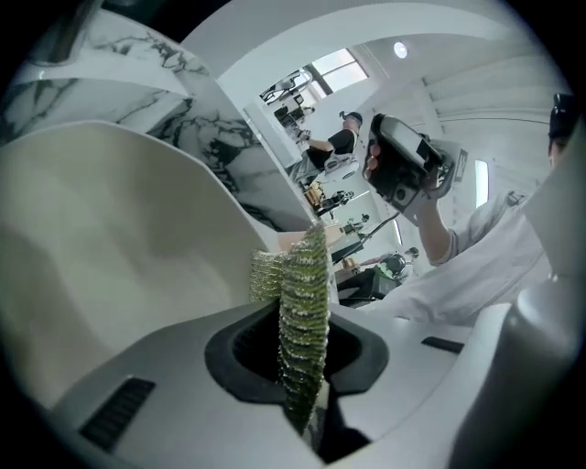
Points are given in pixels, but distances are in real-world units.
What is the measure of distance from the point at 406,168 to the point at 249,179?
0.231 metres

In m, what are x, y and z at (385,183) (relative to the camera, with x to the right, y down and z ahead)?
(0.141, -0.073, 0.178)

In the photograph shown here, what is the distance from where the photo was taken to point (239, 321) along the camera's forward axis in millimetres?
66

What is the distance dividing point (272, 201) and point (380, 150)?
0.563 feet

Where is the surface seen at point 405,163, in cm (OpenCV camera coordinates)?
(15.5, -9.4, 14.7)

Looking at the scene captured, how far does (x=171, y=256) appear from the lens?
12.0 centimetres

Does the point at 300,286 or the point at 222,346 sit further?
the point at 300,286

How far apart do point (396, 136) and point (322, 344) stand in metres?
0.199

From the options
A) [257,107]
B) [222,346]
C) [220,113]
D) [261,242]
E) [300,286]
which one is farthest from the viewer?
[257,107]

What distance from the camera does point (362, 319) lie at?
66 mm

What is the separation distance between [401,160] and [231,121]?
0.802 feet

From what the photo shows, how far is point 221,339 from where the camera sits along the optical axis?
52 mm

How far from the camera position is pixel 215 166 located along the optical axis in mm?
194

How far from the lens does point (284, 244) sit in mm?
147

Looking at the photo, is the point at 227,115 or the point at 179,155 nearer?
the point at 179,155

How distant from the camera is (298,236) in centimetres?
16.0

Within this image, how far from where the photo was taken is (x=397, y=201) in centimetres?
18.3

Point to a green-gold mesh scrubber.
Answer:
[305,302]
